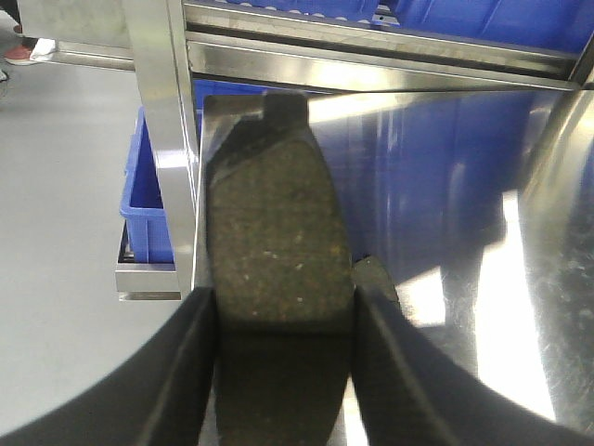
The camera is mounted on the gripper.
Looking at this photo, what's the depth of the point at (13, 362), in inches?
approx. 44.8 in

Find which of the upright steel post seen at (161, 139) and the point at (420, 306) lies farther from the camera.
the upright steel post seen at (161, 139)

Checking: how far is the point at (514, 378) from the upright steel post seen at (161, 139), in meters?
approx. 0.507 m

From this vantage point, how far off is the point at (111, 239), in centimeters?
approx. 144.1 cm

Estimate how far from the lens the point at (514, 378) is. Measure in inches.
approx. 13.4 in

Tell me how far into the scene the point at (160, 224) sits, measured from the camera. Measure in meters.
approx. 0.856 m

